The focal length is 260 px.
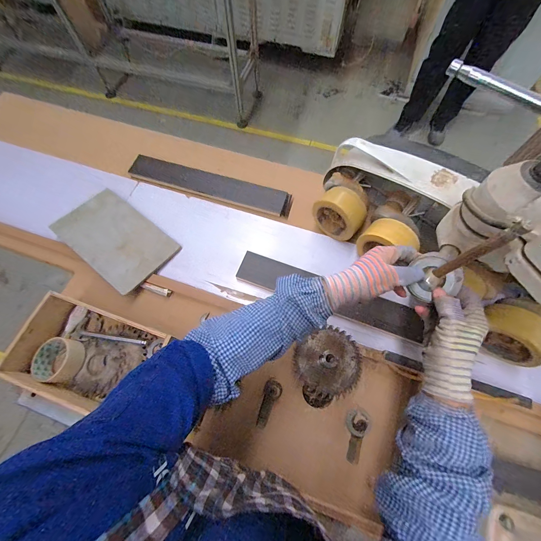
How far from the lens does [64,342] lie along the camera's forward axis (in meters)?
0.548

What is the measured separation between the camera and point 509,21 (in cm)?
133.5

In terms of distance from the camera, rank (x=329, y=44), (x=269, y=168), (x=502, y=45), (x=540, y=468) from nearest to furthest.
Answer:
(x=540, y=468)
(x=269, y=168)
(x=502, y=45)
(x=329, y=44)

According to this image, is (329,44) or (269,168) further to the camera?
(329,44)

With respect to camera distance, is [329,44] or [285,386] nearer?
[285,386]

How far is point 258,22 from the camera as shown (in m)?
1.641

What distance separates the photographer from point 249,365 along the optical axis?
331mm

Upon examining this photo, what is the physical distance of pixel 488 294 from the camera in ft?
1.698

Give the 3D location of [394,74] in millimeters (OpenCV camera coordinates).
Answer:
(999, -1580, 2116)

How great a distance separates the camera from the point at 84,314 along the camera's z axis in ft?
1.939

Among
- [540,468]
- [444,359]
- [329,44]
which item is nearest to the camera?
[444,359]

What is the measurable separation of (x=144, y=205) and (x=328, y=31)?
75.70 inches

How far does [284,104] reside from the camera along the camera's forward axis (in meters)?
1.817

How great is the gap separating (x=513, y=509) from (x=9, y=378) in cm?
95.7

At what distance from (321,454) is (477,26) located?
211.0 centimetres

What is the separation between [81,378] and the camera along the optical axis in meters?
0.533

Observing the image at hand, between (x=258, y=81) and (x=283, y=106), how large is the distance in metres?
0.284

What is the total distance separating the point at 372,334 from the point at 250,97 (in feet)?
6.072

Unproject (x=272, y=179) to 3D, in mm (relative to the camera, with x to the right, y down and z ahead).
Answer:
(8, -437, 1254)

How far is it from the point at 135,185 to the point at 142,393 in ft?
2.077

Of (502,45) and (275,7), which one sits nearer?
(502,45)

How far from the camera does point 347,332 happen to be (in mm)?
570

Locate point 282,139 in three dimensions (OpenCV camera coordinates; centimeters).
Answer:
(8.7, -91.6, 183.4)
